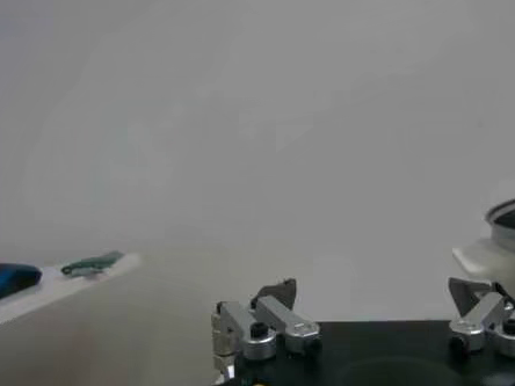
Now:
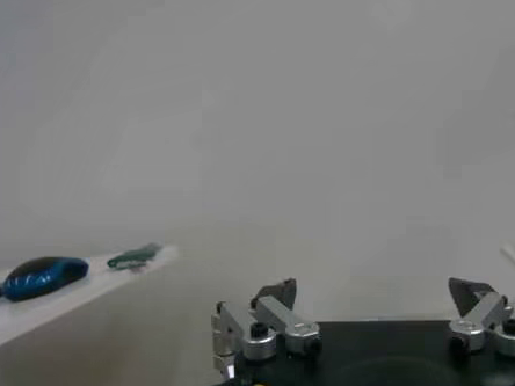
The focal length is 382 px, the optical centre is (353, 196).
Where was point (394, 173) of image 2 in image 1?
[361, 179]
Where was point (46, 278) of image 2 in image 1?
out of view
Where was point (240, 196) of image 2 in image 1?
[206, 202]
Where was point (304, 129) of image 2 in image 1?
[271, 135]
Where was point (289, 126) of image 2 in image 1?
[256, 132]
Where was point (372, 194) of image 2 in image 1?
[339, 200]
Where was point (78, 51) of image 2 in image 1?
[39, 54]
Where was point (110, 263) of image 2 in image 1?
[65, 270]
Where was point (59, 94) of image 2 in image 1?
[19, 97]
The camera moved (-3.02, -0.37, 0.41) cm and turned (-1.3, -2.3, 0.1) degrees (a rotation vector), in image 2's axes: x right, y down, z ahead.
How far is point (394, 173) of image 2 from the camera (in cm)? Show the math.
Same point in image 1: (361, 179)
Lens distortion: small
Without the rotation = (361, 179) rotated by (1.3, 2.3, -0.1) degrees = (376, 170)
Disparity in x = 376 − 394 = -18 px
Pixels from centre = 376 − 353 = 23 px
Depth = (focal length × move right − pixels from centre × move ahead) / disparity = (382 × (-3.02) − 23 × 0.41) / (-18) = (-1153.64 − 9.43) / (-18) = -1163.07 / (-18) = 64.6 cm
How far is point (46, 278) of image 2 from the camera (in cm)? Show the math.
Same point in image 1: out of view, so can't triangulate
Estimated depth ≈ 42.2 cm
